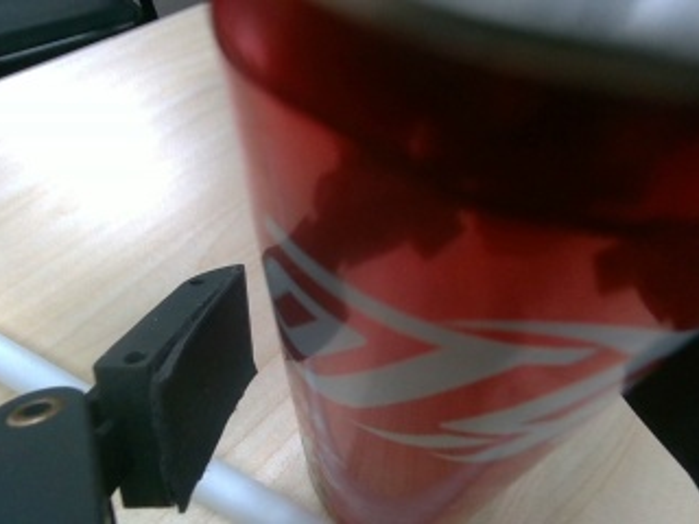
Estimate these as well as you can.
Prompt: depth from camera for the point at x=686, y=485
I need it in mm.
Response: Close to 147 mm.

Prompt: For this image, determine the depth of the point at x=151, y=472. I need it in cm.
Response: Close to 6.8 cm.

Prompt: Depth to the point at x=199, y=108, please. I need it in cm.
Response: Approximately 25.9 cm.

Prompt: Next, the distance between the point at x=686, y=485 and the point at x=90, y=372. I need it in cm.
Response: roughly 20.3 cm

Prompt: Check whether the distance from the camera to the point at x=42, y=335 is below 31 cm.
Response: yes

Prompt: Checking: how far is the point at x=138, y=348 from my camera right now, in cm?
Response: It's about 7.1 cm away.

